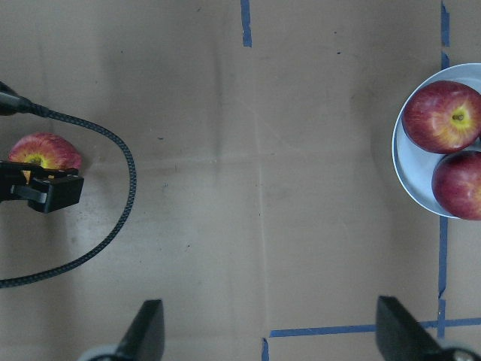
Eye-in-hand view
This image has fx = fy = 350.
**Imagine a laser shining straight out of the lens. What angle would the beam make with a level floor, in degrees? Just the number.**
82

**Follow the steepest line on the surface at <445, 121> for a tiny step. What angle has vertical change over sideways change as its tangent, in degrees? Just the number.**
9

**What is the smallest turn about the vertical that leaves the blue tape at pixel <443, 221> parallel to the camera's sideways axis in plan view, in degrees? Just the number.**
85

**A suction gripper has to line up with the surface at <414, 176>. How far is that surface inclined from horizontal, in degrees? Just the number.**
5

